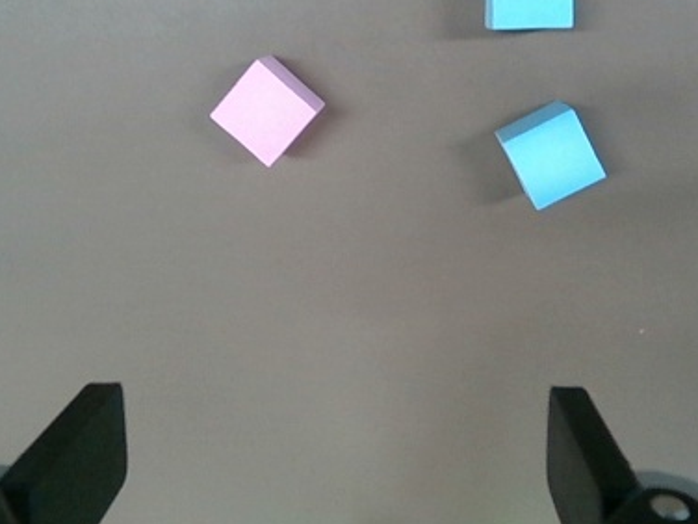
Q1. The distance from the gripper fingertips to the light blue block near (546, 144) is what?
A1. 42.2 centimeters.

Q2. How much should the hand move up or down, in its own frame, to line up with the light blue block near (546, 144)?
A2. Up: 3.7 centimeters.

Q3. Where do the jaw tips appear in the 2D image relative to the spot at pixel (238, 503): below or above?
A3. Above.

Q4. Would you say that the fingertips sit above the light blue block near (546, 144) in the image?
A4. No.

